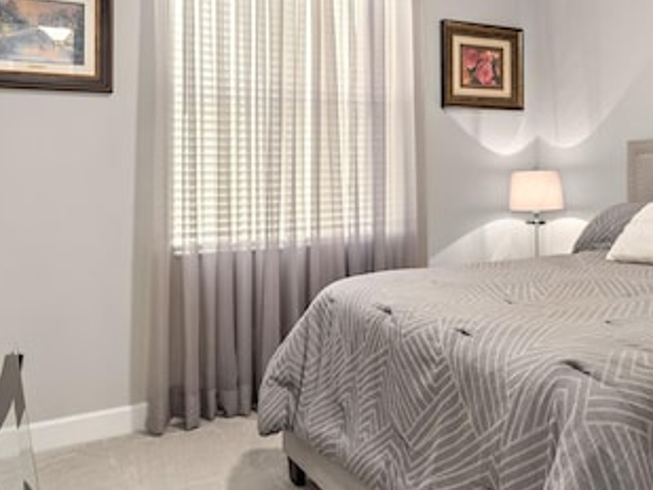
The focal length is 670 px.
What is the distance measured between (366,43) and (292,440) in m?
1.98

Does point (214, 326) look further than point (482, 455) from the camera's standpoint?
Yes

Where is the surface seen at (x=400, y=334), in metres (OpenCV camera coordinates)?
(0.21, 0.24, 1.85)

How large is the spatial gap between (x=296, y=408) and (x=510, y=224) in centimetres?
217

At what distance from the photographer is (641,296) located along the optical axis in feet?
6.45

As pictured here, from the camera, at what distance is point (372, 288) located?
2188 millimetres

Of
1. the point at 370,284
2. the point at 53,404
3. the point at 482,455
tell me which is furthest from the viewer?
the point at 53,404

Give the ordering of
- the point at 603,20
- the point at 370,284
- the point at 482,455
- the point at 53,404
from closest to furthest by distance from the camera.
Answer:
the point at 482,455, the point at 370,284, the point at 53,404, the point at 603,20

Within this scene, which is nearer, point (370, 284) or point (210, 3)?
point (370, 284)

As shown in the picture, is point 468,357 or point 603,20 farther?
point 603,20

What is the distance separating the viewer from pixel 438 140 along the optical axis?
3.74 metres

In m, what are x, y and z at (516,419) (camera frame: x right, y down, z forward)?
(0.40, 0.36, 1.41)

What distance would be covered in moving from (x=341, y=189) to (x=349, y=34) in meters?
0.79

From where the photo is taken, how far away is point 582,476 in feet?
3.99

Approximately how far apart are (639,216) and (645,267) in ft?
1.02

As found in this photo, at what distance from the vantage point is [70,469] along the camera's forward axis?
9.06ft

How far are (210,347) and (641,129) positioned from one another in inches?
95.5

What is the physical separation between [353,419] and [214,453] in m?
1.02

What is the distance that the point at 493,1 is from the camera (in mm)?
3853

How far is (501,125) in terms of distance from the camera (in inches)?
155

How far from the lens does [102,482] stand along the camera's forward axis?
2.63 metres

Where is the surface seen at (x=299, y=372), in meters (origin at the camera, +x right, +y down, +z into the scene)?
(-0.09, 0.42, 2.34)

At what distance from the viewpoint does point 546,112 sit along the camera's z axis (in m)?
3.99
